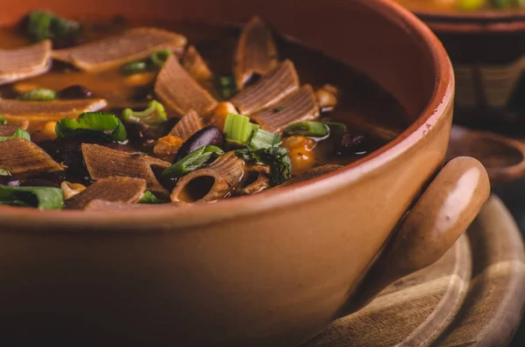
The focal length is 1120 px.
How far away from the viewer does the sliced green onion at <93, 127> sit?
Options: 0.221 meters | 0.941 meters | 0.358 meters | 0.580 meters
0.358 meters
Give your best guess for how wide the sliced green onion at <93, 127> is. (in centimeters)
0.8 centimeters
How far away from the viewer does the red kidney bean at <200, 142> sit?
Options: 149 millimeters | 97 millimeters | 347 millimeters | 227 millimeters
347 millimeters
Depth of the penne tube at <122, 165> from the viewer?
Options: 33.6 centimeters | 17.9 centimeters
33.6 centimeters
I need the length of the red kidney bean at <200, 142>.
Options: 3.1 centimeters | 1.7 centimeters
1.7 centimeters
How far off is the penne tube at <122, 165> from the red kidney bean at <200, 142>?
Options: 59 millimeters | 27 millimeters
27 millimeters
